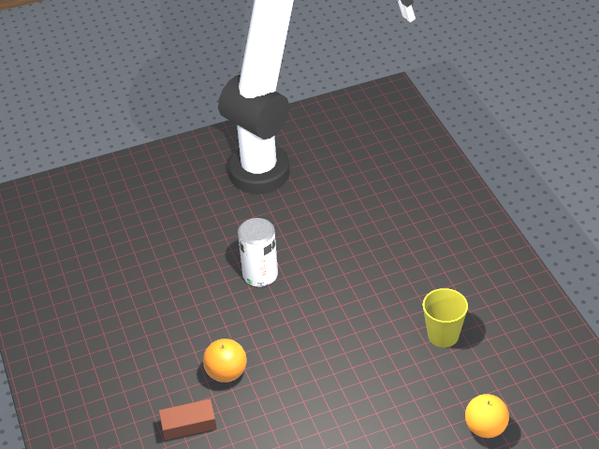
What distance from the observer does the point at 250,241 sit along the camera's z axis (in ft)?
7.045

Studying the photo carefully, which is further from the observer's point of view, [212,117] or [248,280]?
[212,117]

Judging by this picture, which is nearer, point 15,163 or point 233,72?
point 15,163

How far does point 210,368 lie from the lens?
204.3 centimetres

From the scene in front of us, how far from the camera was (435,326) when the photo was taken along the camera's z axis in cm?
206.8

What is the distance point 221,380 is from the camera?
2052mm

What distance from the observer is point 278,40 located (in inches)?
87.57

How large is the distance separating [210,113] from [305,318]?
1652 mm

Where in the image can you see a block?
(187, 419)

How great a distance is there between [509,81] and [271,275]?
5.850 feet

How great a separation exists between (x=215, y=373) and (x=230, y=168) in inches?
20.45

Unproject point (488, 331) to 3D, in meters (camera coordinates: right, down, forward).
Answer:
(0.333, 0.189, 2.135)

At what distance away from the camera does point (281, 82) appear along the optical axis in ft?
12.502

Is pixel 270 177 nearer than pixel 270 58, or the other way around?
pixel 270 58

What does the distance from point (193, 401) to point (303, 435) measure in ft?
0.663

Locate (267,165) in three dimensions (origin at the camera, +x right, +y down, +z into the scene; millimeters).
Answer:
(-64, -118, 2389)

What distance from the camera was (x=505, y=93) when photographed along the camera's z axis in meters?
3.727

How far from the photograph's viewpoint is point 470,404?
1961 millimetres
